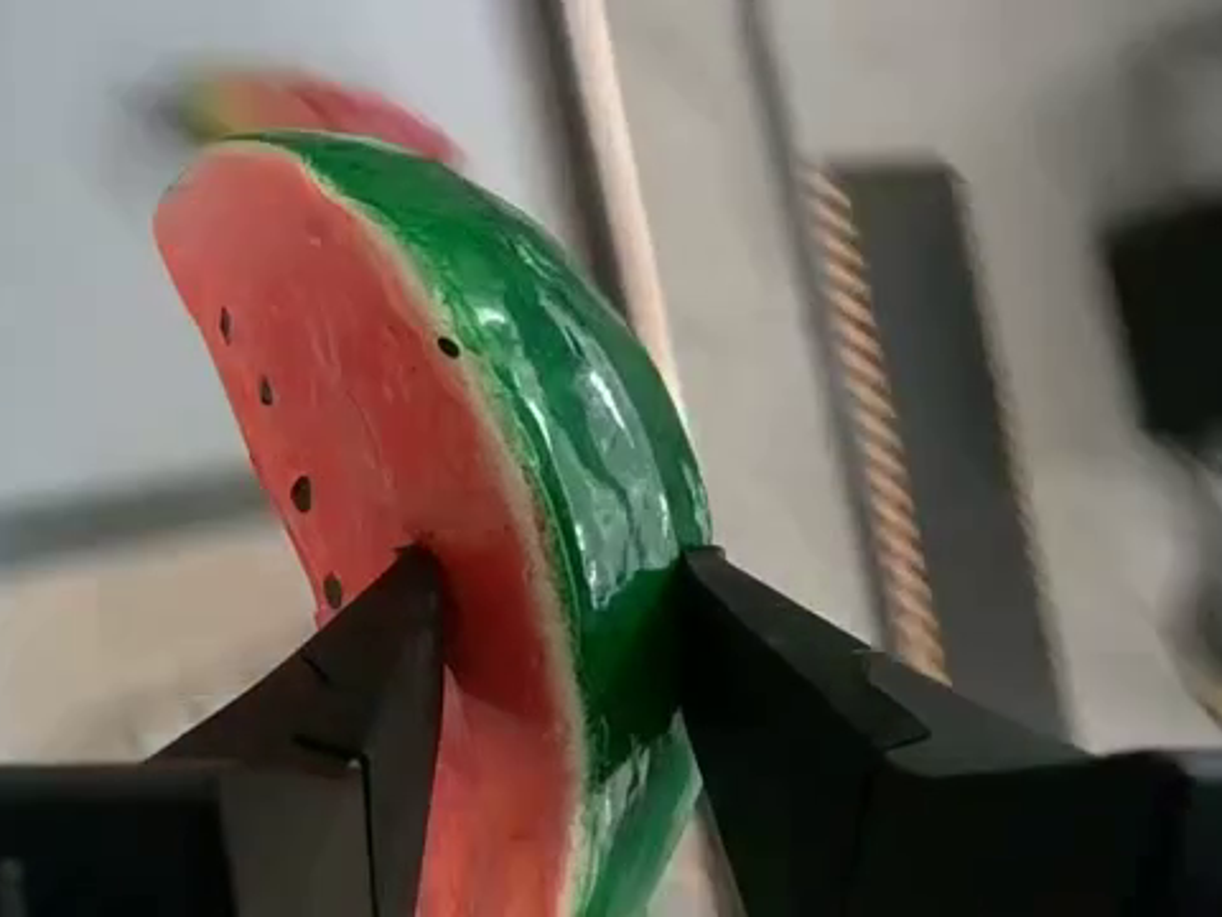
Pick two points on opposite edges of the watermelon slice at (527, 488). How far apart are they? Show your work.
Physical size ≈ 5.7 cm
Opposite edges: (308, 575), (680, 428)
Size in the image = √((680 − 308)² + (575 − 428)²) = 400 px
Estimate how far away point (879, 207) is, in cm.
194.2
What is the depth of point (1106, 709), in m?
2.203
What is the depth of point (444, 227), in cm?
9.8
